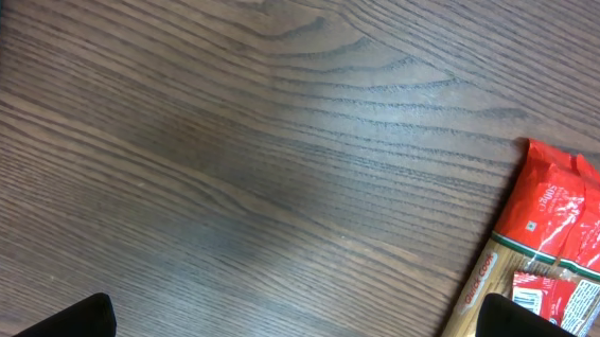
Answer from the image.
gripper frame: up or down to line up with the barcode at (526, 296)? down
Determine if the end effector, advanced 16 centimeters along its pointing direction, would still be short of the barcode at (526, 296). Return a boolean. false
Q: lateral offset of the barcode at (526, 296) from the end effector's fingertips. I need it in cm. right 14.8 centimeters
